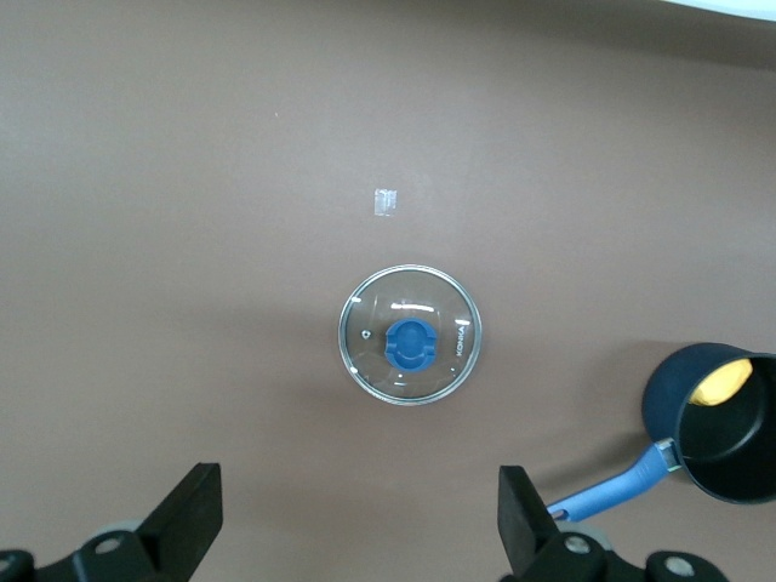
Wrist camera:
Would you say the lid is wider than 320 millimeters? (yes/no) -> No
